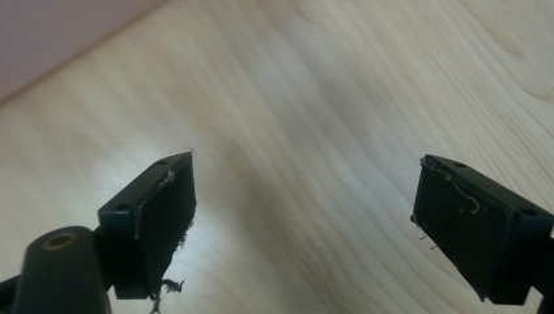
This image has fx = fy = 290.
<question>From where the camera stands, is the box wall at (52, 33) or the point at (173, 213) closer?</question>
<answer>The point at (173, 213)</answer>
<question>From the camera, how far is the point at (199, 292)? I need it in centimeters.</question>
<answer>About 13.7 centimeters</answer>
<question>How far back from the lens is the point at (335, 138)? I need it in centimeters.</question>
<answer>About 14.9 centimeters</answer>
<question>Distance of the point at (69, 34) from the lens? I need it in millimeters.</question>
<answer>About 136 millimeters</answer>
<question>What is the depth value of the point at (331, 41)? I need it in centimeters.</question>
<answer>About 15.2 centimeters</answer>
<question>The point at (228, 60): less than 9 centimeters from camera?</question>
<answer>No</answer>
